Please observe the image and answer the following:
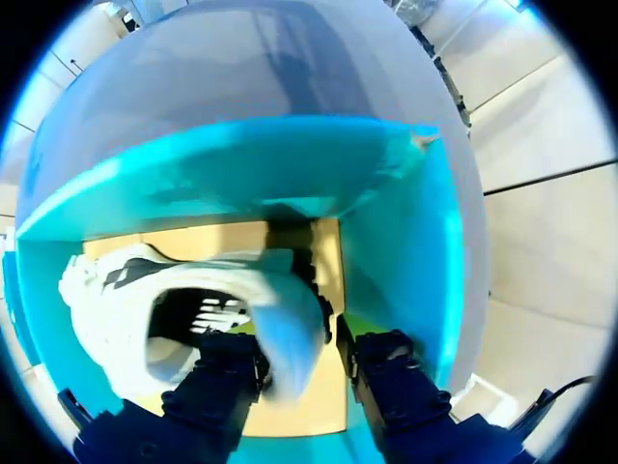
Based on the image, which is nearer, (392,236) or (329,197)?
(392,236)

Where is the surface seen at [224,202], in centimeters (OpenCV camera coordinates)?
(-4.6, -1.9, 10.5)

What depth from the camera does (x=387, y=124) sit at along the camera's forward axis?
5.0 centimetres

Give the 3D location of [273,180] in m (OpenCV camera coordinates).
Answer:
(-0.014, -0.023, 0.082)

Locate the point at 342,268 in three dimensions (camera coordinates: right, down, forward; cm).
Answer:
(3.3, 2.9, 18.7)

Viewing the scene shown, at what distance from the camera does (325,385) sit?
0.592ft

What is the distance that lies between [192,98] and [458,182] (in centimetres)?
36.0

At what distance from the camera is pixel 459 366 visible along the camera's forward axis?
203 millimetres

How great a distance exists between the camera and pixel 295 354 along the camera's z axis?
0.07 m

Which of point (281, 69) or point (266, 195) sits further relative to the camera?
point (281, 69)

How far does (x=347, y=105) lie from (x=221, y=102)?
5.78 inches

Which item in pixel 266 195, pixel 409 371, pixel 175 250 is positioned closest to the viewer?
pixel 409 371

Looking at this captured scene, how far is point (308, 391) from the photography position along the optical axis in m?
0.18

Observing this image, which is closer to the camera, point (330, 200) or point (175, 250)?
point (330, 200)

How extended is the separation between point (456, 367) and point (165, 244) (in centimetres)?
42.4

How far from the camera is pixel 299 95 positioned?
0.19m

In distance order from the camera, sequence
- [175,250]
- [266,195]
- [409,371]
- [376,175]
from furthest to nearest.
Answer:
[175,250], [266,195], [376,175], [409,371]

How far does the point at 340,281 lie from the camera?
18.6 cm

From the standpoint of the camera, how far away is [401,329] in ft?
0.27

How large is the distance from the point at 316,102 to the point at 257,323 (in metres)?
0.22

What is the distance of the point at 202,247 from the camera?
0.577 feet

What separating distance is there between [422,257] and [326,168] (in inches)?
1.94
